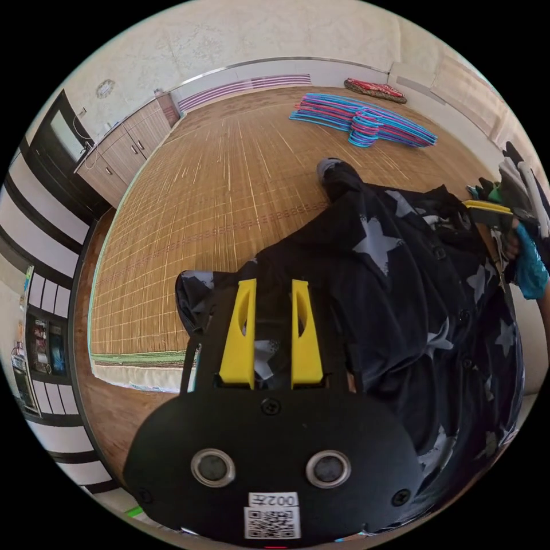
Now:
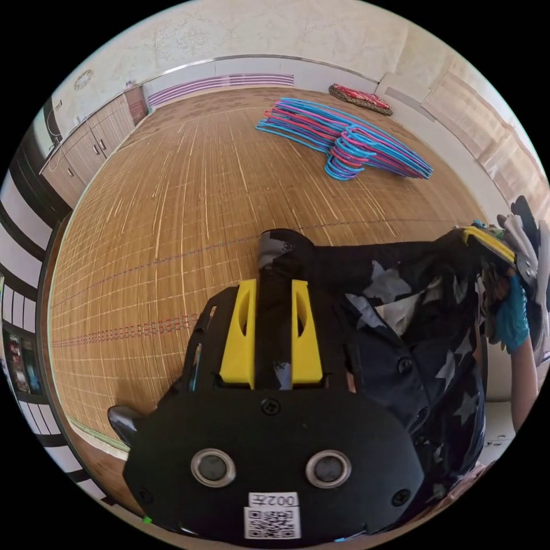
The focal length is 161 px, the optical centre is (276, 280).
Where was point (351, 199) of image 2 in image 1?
[371, 157]
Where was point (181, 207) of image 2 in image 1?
[245, 164]
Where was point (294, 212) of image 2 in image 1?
hidden
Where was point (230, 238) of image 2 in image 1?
[287, 176]
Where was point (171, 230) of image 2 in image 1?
[240, 176]
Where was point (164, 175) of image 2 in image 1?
[223, 150]
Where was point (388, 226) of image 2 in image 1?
[403, 174]
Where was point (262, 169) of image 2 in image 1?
[302, 142]
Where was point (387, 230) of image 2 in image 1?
[401, 176]
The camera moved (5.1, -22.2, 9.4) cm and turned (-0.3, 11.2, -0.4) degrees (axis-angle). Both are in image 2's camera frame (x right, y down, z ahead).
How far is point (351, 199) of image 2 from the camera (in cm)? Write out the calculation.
Match in image 1: (371, 157)
Lens distortion: too large to triangulate
Estimated depth ≈ 39.4 cm
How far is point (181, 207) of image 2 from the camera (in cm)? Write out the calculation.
Match in image 1: (245, 164)
Lens distortion: too large to triangulate
Estimated depth ≈ 35.2 cm
